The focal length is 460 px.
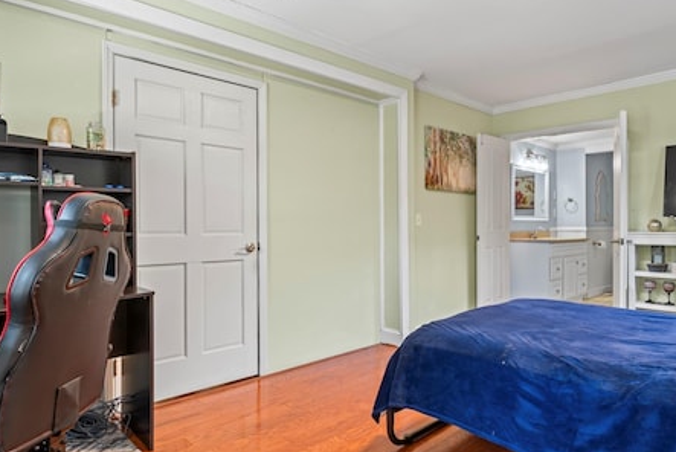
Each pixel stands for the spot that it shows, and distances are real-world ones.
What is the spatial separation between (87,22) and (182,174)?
39.5 inches

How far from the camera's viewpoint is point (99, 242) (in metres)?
1.71

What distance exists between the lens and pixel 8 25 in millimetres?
2577

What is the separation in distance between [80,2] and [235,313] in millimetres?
2116

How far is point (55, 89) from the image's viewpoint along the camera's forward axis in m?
2.70

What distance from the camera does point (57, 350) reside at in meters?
1.60

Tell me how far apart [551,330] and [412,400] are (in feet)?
2.42

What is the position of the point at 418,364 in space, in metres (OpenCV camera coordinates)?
(0.39, 0.65, 2.16)

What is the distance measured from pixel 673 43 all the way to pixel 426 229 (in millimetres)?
2615

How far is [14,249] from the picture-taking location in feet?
8.50

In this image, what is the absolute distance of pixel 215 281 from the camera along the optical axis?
3358 mm

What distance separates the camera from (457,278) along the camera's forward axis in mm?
4985

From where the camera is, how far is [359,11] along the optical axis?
308 centimetres

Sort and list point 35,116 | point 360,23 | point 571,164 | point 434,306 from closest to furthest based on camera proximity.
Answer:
1. point 35,116
2. point 360,23
3. point 434,306
4. point 571,164

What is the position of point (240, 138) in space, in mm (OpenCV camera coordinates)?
(-695, -642, 3440)

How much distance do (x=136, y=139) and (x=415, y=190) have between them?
254 centimetres

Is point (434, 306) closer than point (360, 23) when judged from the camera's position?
No

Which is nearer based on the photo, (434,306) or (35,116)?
(35,116)

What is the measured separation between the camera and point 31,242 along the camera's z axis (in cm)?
262

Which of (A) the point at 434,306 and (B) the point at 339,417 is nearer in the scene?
(B) the point at 339,417

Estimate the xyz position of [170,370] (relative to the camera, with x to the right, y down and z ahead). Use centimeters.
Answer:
(-107, 94, 315)

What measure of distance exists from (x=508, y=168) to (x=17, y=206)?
4.65m

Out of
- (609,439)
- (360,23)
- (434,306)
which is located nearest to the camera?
(609,439)
